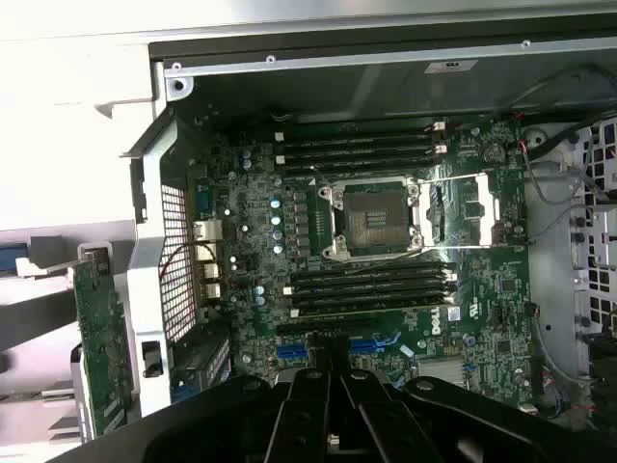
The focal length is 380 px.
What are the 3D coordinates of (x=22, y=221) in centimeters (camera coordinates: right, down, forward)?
(-27.8, -1.5, 36.7)

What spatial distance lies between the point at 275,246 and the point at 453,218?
168 mm

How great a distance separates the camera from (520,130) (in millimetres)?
356

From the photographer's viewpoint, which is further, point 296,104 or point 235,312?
point 235,312

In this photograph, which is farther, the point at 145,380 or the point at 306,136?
the point at 306,136

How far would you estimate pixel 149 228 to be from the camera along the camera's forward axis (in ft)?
0.71

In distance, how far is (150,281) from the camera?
202 mm

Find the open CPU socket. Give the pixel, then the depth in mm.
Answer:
(376, 218), 352 mm

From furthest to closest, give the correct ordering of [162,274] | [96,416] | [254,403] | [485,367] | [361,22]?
1. [485,367]
2. [96,416]
3. [162,274]
4. [361,22]
5. [254,403]

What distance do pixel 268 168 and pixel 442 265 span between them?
0.18 m

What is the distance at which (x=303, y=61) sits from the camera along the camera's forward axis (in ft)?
0.66

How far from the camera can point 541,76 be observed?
26.7 cm

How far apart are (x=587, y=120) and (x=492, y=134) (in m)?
0.10

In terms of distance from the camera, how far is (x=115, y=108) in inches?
7.98

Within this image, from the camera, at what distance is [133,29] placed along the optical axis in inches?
7.74

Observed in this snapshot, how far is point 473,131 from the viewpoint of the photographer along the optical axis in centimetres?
35.3

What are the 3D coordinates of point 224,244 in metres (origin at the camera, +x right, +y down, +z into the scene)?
(-0.076, 0.008, 0.348)

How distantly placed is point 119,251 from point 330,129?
0.22 m
